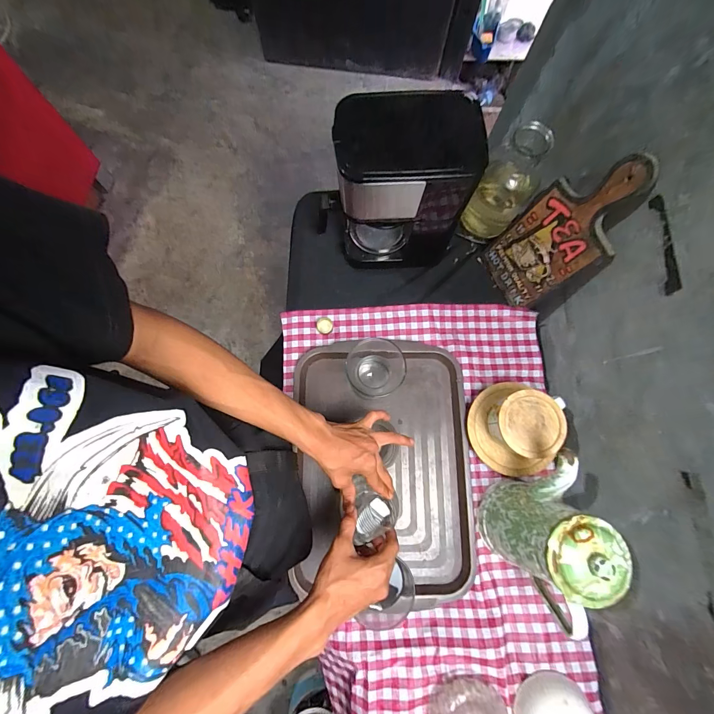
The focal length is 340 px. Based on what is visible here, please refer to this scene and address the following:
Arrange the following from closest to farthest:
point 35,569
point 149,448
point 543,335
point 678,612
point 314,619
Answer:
1. point 35,569
2. point 149,448
3. point 314,619
4. point 678,612
5. point 543,335

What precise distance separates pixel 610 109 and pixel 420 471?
2.011ft

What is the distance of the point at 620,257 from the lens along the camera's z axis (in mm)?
466

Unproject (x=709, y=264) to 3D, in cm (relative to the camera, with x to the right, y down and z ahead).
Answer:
(37.1, -9.7, 35.6)

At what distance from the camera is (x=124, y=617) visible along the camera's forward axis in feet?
0.86

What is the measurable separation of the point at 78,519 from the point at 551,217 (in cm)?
65.9

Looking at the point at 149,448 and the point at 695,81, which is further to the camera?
the point at 695,81

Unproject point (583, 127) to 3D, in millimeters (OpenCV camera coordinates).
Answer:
(359, -364, 536)

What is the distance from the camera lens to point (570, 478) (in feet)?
1.39

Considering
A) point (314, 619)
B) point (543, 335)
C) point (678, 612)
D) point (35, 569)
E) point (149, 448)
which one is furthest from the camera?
point (543, 335)

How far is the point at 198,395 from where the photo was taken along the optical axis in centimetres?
36.6

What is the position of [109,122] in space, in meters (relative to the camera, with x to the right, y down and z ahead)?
(-1.010, -0.957, 1.377)

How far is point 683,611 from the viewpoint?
383mm

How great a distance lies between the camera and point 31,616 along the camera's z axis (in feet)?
0.64

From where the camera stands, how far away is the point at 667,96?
40.1 centimetres

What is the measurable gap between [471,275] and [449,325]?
11.5cm

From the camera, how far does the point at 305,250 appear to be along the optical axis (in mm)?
663

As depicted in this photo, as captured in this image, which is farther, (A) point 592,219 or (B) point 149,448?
(A) point 592,219

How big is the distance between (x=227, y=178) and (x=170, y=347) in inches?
54.18

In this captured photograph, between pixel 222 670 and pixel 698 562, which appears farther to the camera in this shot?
pixel 698 562

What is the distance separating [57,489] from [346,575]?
0.29 m

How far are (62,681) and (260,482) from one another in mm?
199

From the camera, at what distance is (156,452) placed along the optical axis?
0.946ft
